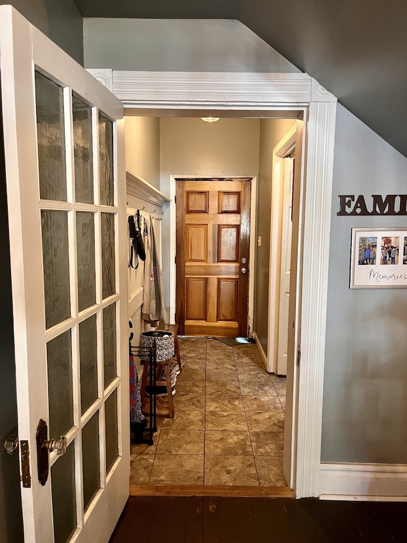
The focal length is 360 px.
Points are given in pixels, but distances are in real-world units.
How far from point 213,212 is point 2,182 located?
12.3 feet

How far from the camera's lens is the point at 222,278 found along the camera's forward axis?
15.8 ft

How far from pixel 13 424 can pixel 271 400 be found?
2.28m

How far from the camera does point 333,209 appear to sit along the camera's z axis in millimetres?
1698

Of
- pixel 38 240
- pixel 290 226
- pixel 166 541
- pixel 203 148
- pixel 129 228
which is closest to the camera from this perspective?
pixel 38 240

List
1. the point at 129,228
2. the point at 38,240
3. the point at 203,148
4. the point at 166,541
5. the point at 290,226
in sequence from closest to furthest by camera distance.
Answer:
the point at 38,240 < the point at 166,541 < the point at 129,228 < the point at 290,226 < the point at 203,148

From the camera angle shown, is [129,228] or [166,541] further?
[129,228]

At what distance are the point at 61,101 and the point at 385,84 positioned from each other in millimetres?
1135

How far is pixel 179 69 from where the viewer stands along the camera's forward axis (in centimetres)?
161

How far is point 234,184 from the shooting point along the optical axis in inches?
180

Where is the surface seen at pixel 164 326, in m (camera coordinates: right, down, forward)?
(-0.39, 0.55, 3.57)

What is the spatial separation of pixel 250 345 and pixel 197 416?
6.03 ft

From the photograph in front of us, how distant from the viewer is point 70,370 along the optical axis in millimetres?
1218

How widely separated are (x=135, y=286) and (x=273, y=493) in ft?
5.68

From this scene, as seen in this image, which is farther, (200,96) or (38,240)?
(200,96)

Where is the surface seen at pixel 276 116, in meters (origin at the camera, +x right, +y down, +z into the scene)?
(0.36, -0.76, 1.77)

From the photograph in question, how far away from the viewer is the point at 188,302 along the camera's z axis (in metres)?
4.96

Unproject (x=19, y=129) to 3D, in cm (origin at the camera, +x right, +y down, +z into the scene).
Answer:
(-45, -35, 88)

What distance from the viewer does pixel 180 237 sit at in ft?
15.1

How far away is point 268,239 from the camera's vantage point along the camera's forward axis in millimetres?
3664

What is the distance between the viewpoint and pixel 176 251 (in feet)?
15.2

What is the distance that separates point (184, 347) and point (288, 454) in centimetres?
251

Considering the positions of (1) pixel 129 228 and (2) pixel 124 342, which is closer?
(2) pixel 124 342
